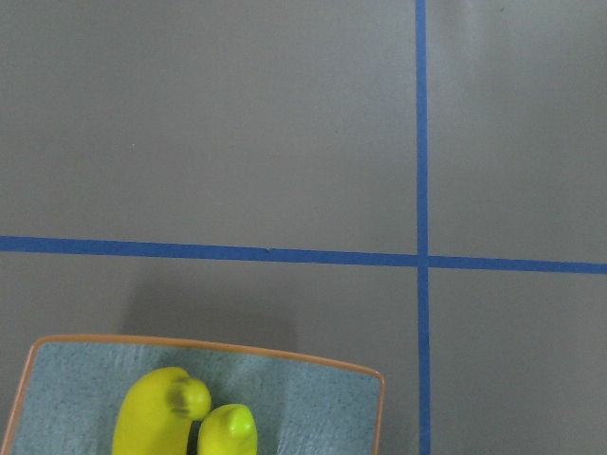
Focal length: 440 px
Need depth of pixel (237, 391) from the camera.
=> Somewhere near 27.6 cm.
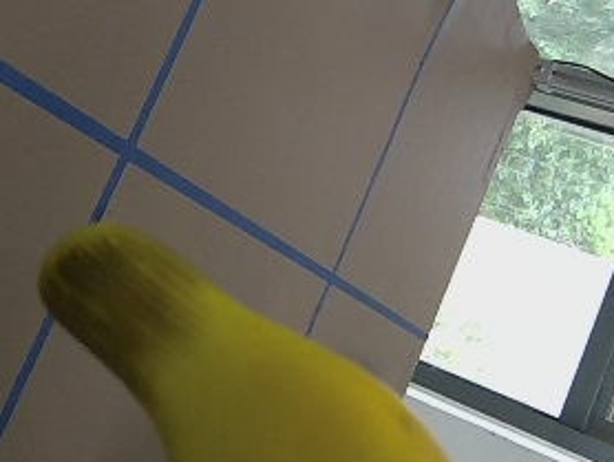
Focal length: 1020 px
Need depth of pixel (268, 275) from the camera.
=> Somewhere near 86.6 cm.
